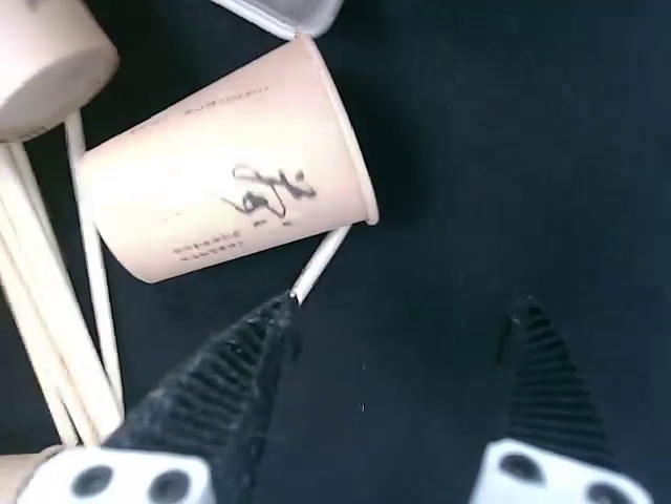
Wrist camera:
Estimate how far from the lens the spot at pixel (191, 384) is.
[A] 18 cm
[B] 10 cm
B

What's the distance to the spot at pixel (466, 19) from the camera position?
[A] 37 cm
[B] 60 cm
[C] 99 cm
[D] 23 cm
D

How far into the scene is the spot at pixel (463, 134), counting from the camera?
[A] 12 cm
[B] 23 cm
B

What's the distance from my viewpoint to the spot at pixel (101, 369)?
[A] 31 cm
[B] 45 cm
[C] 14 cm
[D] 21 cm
D

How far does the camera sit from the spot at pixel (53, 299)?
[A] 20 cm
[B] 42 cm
A

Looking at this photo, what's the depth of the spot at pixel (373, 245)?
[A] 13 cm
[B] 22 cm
B

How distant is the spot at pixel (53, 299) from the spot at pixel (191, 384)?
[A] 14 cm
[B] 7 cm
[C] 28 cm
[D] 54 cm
A

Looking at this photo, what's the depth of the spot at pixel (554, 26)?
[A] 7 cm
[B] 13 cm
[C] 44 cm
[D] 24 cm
D

